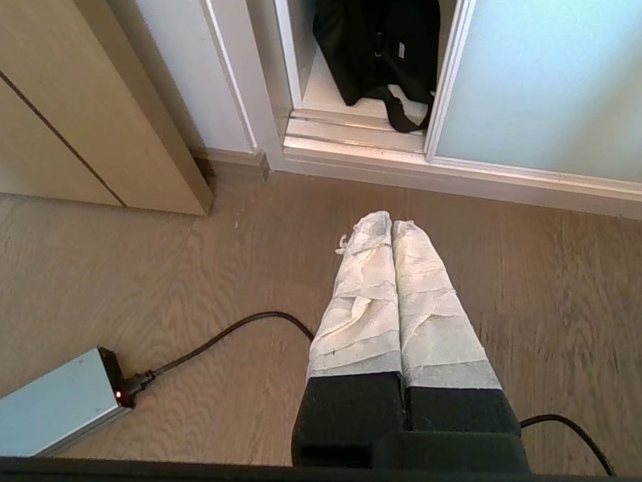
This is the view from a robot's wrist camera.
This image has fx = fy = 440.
From where the picture was taken, the brown wood-grain floor at 585,300 is about 0.724m away.
Out of the point at 22,112 and the point at 500,268, the one further from the camera is the point at 500,268.
The distance of the brown wood-grain floor at 585,300 from the point at 22,112 is about 0.913m.
From the viewpoint of this photo, the grey power brick at 37,409 is 0.659m away.
Comparing how far the point at 233,126 and the point at 249,21 are from the camera, the farther is the point at 233,126.
Along the camera's viewing axis, the point at 290,384 is 0.697m out.
The estimated depth of the point at 519,138 from the camera is 0.682m.
